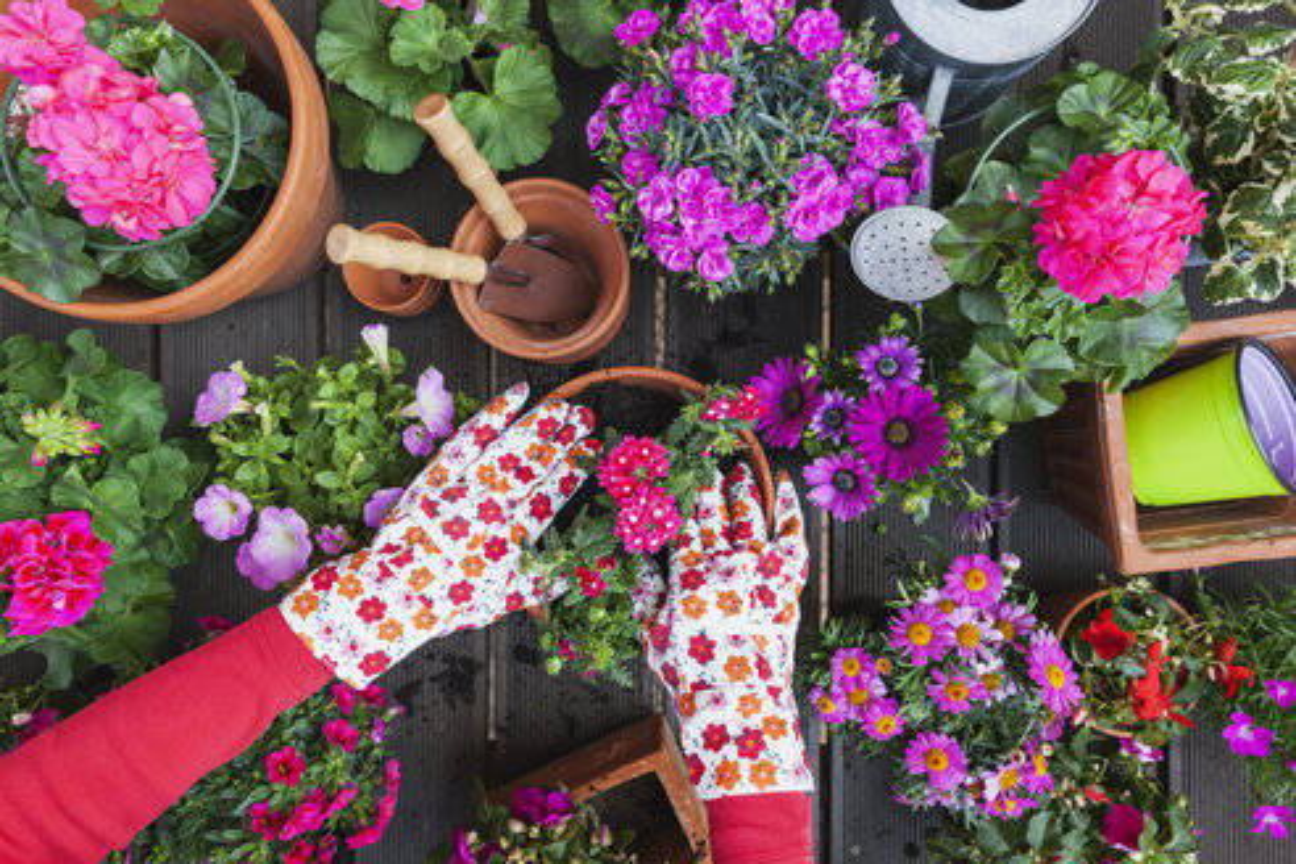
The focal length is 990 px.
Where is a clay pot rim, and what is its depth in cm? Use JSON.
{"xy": [675, 385], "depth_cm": 69.4}
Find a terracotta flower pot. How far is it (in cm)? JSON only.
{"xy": [578, 233], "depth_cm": 71.4}
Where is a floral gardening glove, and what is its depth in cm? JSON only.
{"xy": [733, 638], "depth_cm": 64.3}
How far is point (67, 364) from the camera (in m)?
0.67
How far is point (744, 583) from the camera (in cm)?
65.0
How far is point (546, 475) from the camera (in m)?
0.69
